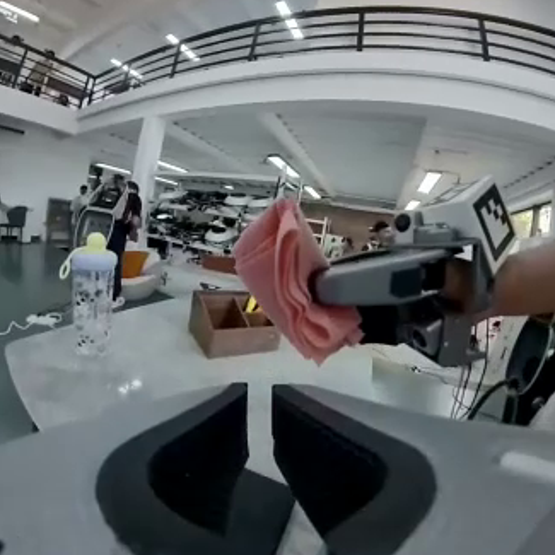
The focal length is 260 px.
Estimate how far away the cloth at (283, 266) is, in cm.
17.4
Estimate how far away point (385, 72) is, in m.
1.846
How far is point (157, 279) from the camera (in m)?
3.103
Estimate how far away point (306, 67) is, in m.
2.106
